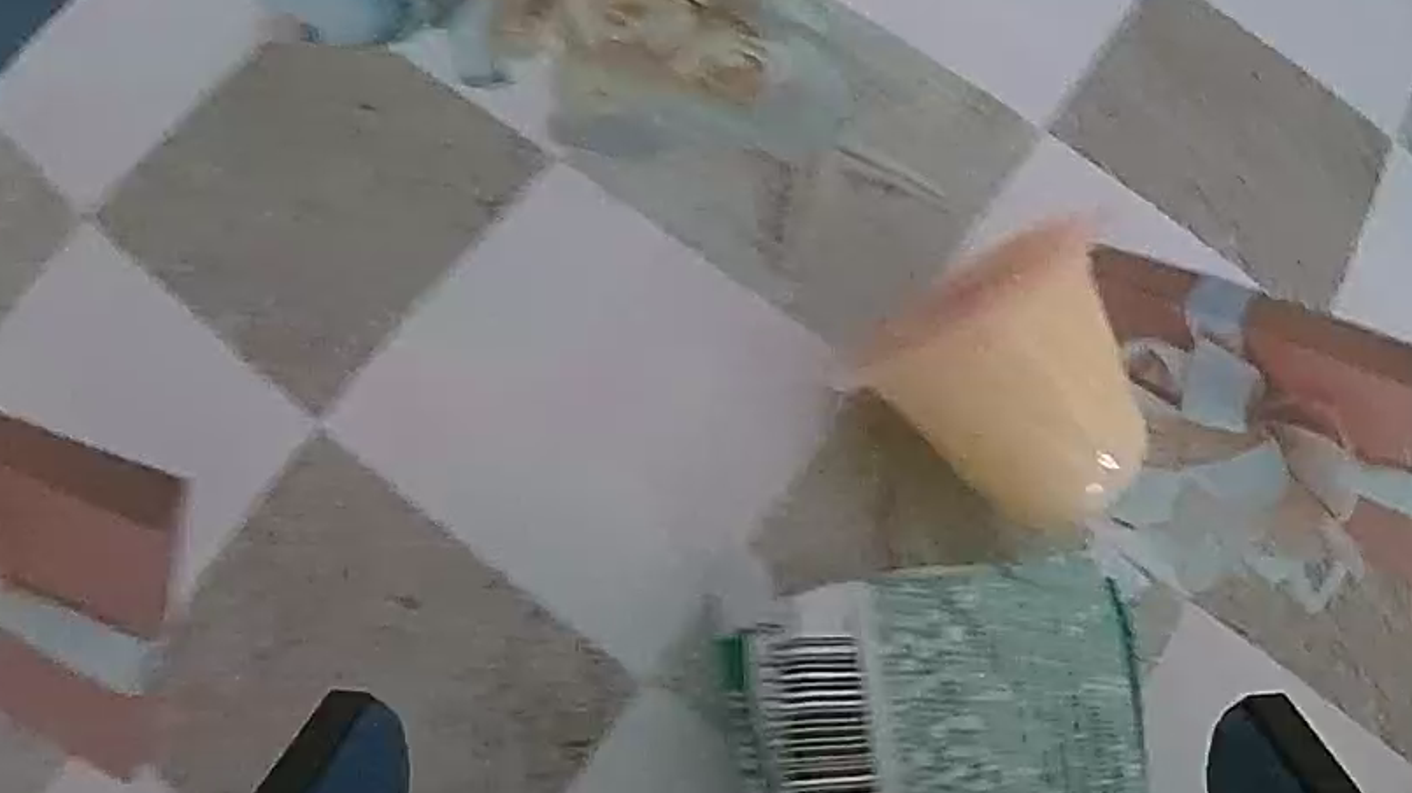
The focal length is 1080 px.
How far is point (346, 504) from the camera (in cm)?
15.8
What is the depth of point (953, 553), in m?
0.169
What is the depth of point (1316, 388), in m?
0.189
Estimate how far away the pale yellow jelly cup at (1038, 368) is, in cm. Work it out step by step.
True span ≈ 3.3 cm
Opposite edges: (951, 469), (1101, 297)
Apparent span = √((1101 - 951)² + (469 - 297)²) = 228 px
Depth = focal length × true span / apparent span = 1080 × 3.3 / 228 = 15.6 cm
